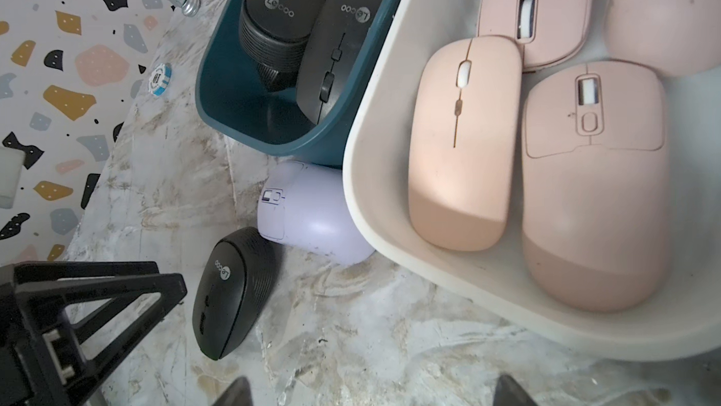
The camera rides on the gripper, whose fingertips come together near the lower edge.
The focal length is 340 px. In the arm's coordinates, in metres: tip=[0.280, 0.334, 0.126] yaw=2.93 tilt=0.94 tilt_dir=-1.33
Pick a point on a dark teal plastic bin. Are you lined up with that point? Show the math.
Dark teal plastic bin: pixel (256, 117)
Spot straight below the gripper: (479, 368)
Gap right in the picture ~ -0.172 m
Gap up in the picture ~ 0.184 m
Picture right, in the arm's axes = (cos(yaw), sin(yaw)) = (cos(2.93), sin(2.93)) = (-0.978, 0.210)
Picture up, in the arm's axes = (-sin(yaw), cos(yaw)) = (-0.210, -0.978)
Move = gap right * picture right + gap up * picture up = -0.172 * (-0.978, 0.210) + 0.184 * (-0.210, -0.978) = (0.130, -0.216) m
New position = tip + move = (0.280, 0.334) + (0.130, -0.216) = (0.410, 0.118) m
Length of the move = sqrt(0.130**2 + (-0.216)**2) = 0.252 m
Lined up (within 0.02 m)? 0.252 >= 0.02, so no
